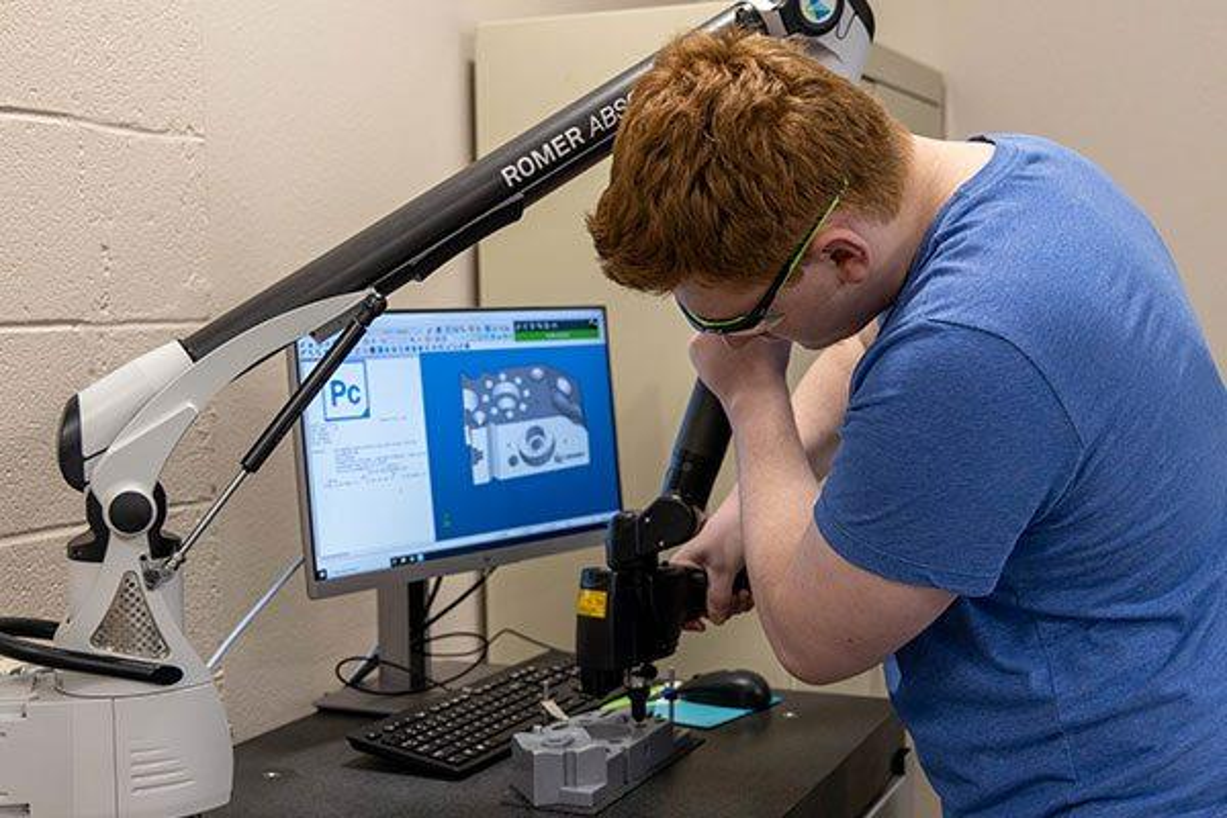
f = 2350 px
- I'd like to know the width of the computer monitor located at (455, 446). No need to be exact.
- Around 0.4 m across.
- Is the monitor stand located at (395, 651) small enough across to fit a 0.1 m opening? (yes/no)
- no
